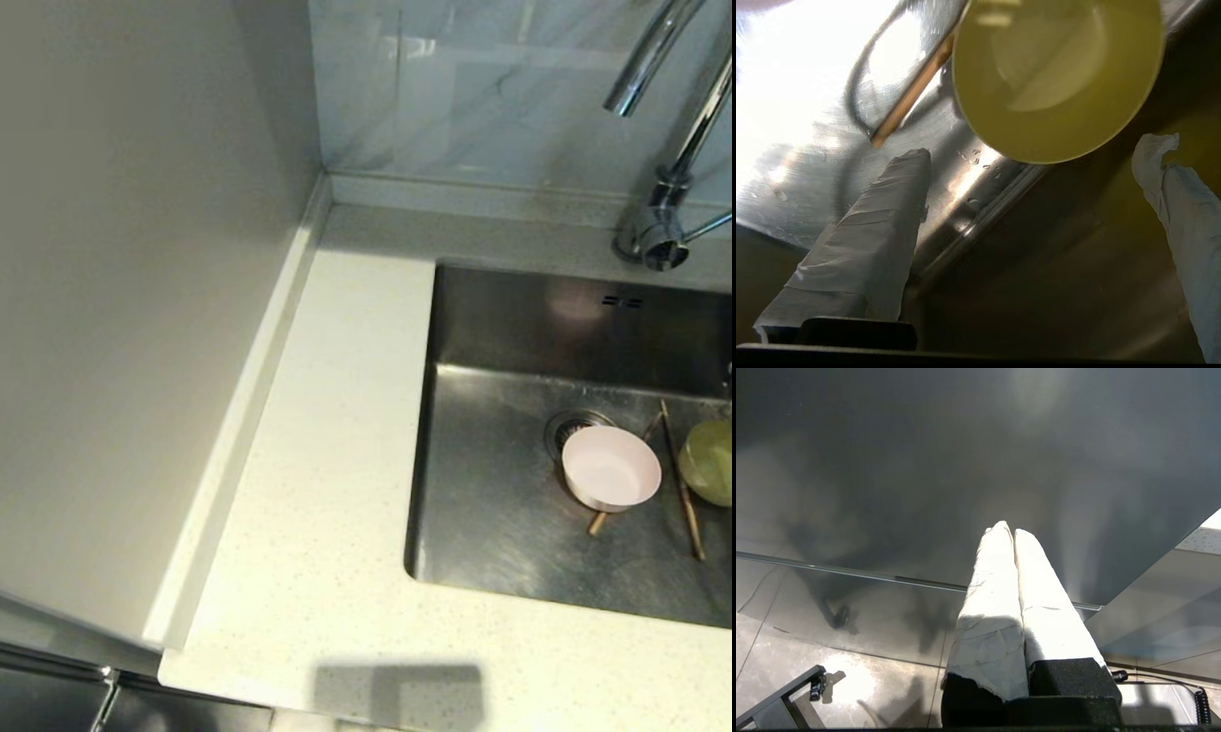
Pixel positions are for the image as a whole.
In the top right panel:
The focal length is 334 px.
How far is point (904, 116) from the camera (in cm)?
23.0
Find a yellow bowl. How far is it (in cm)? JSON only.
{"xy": [1057, 77], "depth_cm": 22.4}
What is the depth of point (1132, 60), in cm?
20.1
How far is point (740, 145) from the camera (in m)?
0.22
